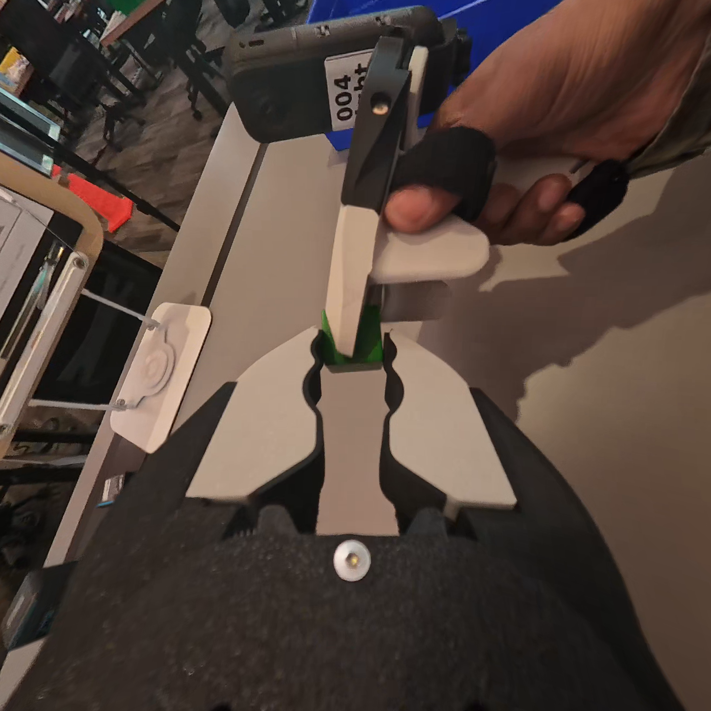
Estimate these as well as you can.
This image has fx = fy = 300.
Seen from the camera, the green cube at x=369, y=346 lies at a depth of 5.1 inches.
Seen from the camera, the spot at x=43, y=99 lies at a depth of 116.8 inches.
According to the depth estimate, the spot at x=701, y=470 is 7.3 inches from the camera.
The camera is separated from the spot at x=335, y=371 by 5.5 inches.
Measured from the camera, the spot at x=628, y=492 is 7.7 inches away.
